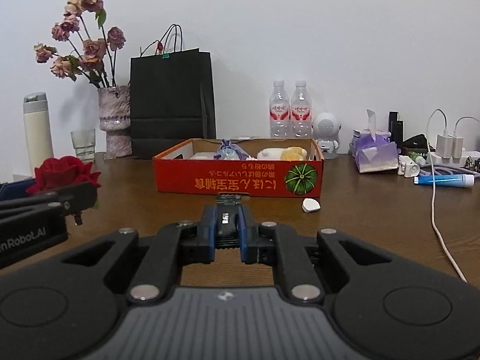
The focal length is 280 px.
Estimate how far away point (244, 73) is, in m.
0.83
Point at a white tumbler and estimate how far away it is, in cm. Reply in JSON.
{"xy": [36, 118], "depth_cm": 48.4}
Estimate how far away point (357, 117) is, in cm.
77.6
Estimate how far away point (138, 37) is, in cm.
89.4
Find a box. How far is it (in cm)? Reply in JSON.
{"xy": [181, 174], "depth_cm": 51.8}
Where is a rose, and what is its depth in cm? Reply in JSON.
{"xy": [116, 40], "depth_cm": 73.2}
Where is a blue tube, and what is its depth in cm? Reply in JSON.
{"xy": [458, 179], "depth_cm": 42.4}
